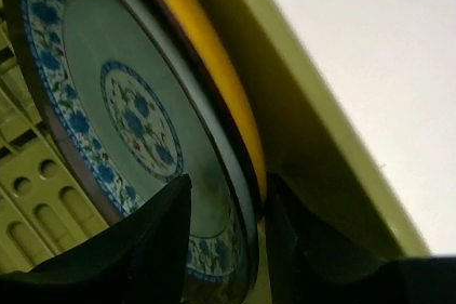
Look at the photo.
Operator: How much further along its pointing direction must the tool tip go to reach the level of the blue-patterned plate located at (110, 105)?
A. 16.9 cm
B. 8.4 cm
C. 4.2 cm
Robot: C. 4.2 cm
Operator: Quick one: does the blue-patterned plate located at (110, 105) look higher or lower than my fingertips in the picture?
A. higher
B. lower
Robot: A. higher
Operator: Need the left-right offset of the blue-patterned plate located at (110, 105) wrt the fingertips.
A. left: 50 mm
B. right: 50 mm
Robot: A. left: 50 mm
